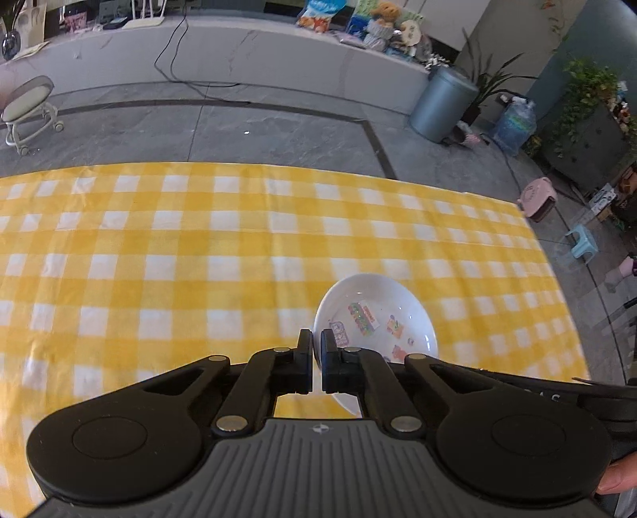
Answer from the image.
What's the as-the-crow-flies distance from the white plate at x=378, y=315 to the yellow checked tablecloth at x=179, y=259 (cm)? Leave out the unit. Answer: 19.5
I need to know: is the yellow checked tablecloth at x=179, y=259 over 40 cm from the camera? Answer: no
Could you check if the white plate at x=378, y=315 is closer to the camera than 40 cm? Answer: yes
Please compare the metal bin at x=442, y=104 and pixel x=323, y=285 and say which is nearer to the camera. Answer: pixel x=323, y=285
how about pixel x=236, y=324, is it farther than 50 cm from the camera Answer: no
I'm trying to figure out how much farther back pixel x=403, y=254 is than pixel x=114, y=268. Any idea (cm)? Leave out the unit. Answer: 11.7
